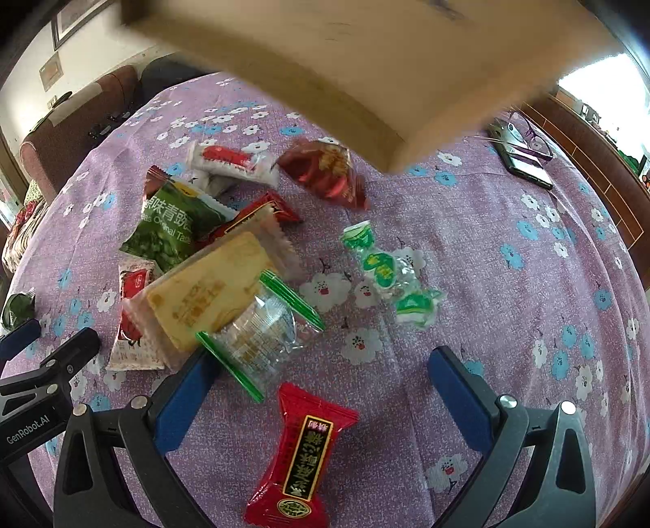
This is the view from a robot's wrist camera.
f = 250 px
distance camera the point at (437, 228)
Answer:
It's roughly 15.7 cm from the lens.
Depth-wise, the point at (252, 177) or the point at (514, 356): which comes first?
Answer:
The point at (514, 356), it seems.
Out of the point at (419, 269) and the point at (504, 146), which one is the farther away?
Answer:
It's the point at (504, 146).
